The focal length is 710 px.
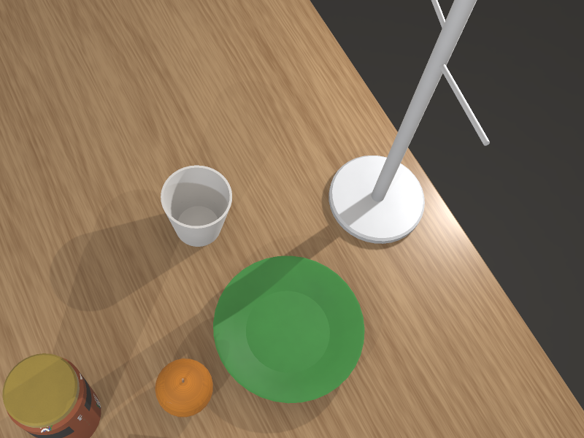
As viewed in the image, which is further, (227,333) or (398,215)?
(398,215)

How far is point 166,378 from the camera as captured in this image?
76.0 cm

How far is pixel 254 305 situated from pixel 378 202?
0.214 m

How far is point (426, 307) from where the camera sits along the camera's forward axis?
882mm

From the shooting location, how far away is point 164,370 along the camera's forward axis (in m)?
0.770

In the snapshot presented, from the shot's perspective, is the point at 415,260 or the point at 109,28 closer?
the point at 415,260

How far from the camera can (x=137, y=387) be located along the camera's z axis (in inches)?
31.71

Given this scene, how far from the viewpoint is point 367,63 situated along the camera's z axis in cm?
186.6

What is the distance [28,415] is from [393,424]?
400 mm

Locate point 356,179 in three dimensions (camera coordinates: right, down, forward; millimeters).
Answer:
(86, -53, 936)

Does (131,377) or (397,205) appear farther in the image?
(397,205)

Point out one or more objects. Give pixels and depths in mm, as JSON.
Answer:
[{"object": "plate", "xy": [288, 329], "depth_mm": 848}, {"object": "jar", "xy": [51, 398], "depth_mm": 656}, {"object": "cup", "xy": [196, 204], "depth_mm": 903}]

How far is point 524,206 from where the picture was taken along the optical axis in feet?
5.656

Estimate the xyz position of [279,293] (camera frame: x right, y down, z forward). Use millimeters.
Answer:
(-15, 91, 867)

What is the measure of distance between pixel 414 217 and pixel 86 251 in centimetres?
41.8

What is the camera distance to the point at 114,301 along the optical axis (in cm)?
84.7

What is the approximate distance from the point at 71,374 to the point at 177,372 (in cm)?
12.8

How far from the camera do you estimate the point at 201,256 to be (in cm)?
88.2
